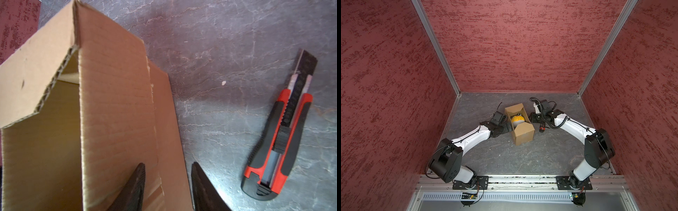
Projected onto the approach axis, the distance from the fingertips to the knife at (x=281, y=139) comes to 5.0 cm.
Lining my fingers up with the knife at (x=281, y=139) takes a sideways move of 14.6 cm to the right.
